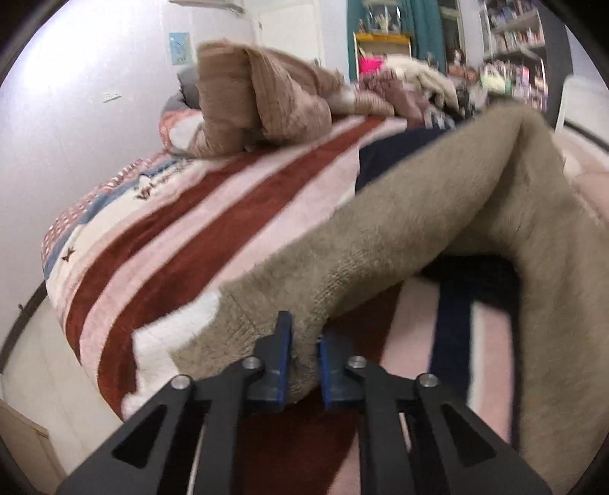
Q1. What is the depth value of the spot at [149, 282] in m? Format: JSON
A1. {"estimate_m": 0.192}

Q2. Quick one: depth of the striped bed at [213, 228] in m? Format: JSON
A2. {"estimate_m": 0.251}

Q3. Give me the range from the camera to the spot at [265, 367]. I need it in m. Format: JSON
A3. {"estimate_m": 0.077}

